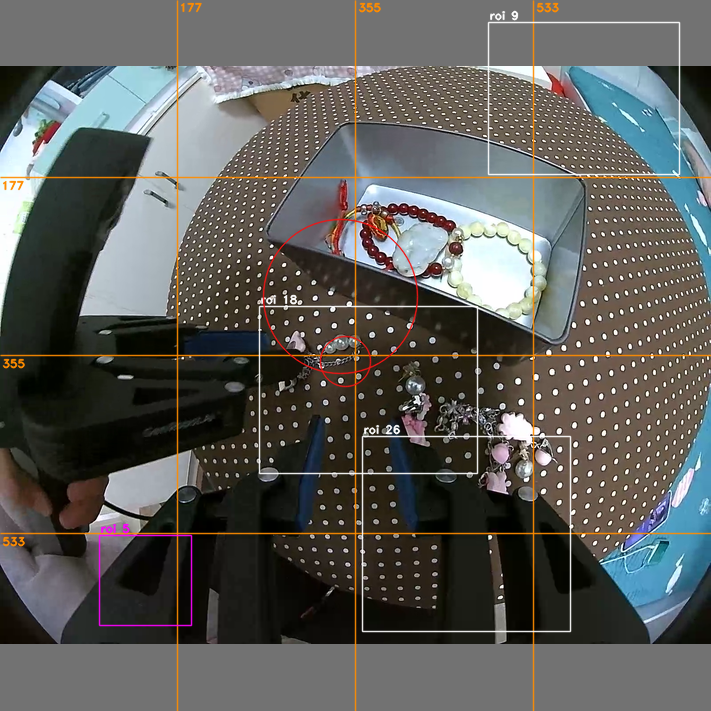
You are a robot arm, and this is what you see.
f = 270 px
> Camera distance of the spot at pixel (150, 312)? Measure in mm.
644 millimetres
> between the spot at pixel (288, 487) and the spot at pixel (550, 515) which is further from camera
the spot at pixel (288, 487)
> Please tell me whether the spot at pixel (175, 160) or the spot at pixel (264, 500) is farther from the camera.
the spot at pixel (175, 160)
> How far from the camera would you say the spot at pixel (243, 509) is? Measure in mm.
61 millimetres
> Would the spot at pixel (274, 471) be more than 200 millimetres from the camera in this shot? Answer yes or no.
no
